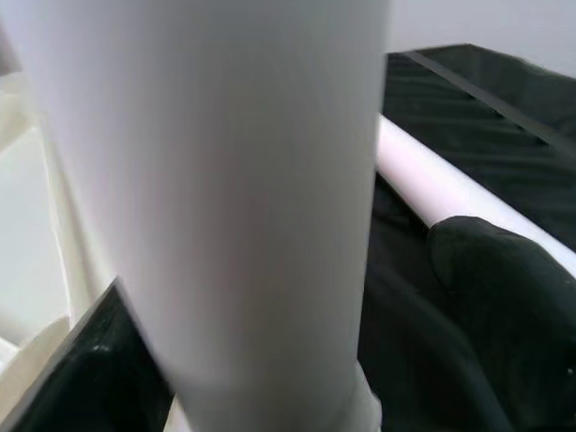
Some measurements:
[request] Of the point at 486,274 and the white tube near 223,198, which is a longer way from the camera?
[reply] The point at 486,274
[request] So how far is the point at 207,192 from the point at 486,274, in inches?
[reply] 2.3 inches
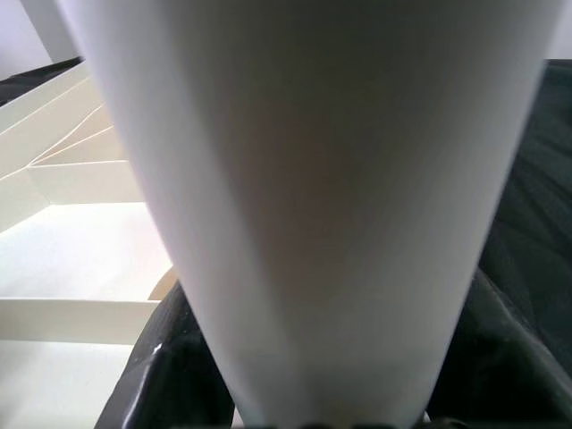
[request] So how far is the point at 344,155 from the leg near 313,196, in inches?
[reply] 0.3 inches
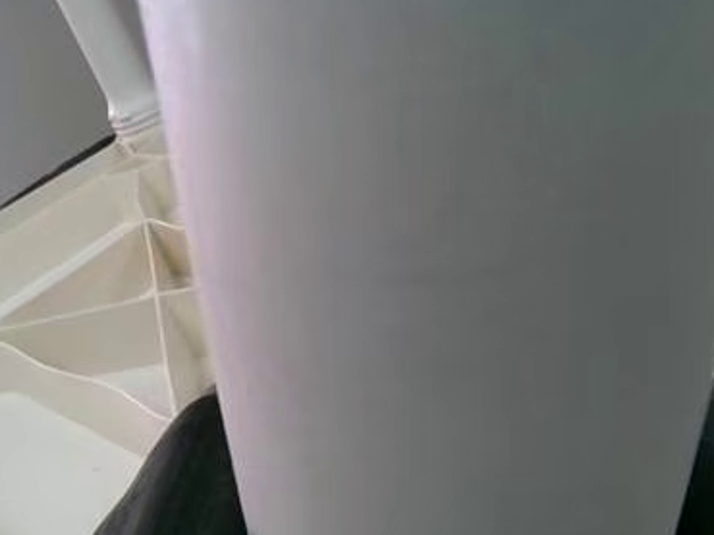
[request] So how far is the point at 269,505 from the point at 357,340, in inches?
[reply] 0.6 inches
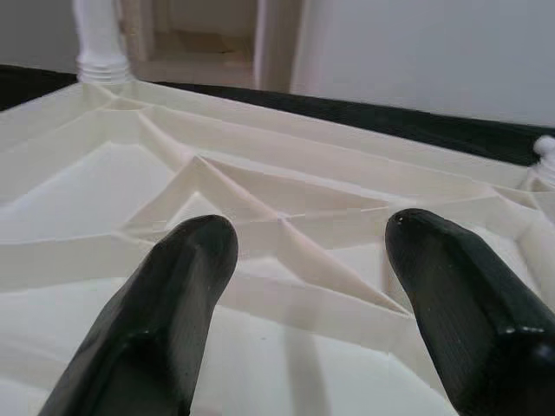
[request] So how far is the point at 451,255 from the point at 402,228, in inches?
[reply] 0.9 inches
